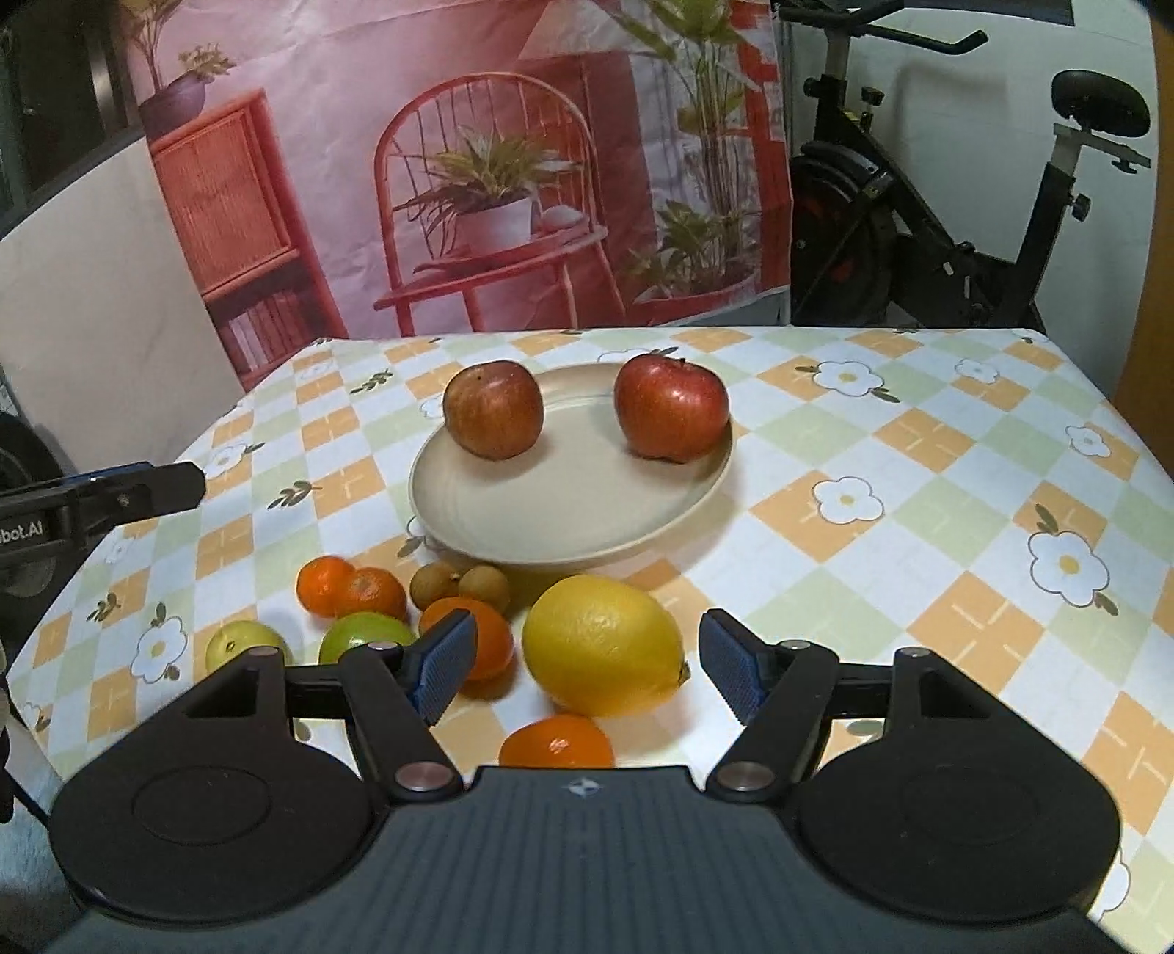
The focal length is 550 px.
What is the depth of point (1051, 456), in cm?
26.6
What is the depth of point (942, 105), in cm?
87.9
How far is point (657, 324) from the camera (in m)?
1.15
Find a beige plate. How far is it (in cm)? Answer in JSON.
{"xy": [572, 501], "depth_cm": 31.6}
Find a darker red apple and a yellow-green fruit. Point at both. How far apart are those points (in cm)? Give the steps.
Darker red apple: pixel (670, 402), depth ≈ 29.4 cm
Yellow-green fruit: pixel (605, 650), depth ≈ 18.4 cm
Offset across the image ≈ 10.9 cm
Depth offset = 29.4 - 18.4 = 11.0 cm
Total distance = √(offset across the image² + depth offset²) = √(10.9² + 11.0²) = 15.5 cm
